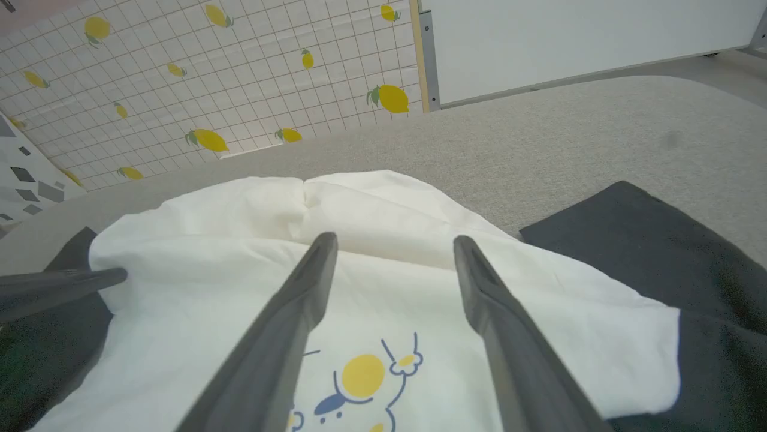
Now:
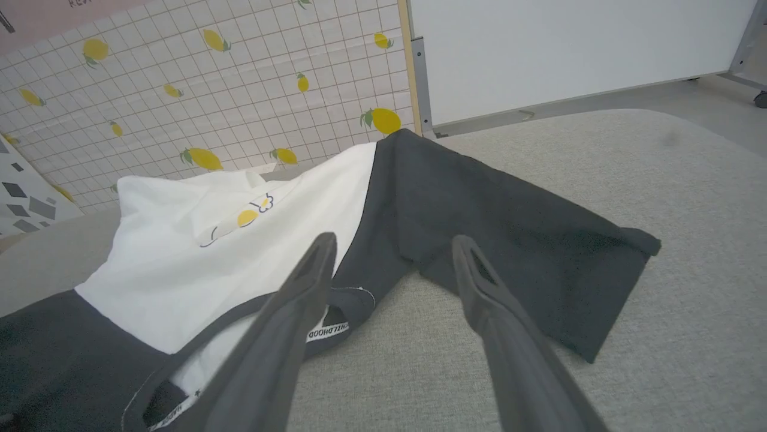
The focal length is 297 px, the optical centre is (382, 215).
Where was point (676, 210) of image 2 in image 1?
[704, 170]
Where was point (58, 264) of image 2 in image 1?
[66, 238]
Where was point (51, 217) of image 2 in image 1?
[60, 201]
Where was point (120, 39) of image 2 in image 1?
[122, 17]
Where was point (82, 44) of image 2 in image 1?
[83, 22]
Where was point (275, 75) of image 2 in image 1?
[279, 51]
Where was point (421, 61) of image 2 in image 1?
[429, 36]
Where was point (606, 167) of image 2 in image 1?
[629, 130]
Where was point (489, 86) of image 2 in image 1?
[499, 62]
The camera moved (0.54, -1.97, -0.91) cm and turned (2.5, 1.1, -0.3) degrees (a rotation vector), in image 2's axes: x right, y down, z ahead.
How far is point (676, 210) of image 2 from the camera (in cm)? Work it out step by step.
Match in image 1: (704, 170)
Lens distortion: too large to triangulate
Depth by eye ≈ 22.8 cm
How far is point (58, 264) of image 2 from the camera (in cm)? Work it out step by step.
Match in image 1: (66, 238)
Lens distortion: too large to triangulate
Depth by eye ≈ 34.9 cm
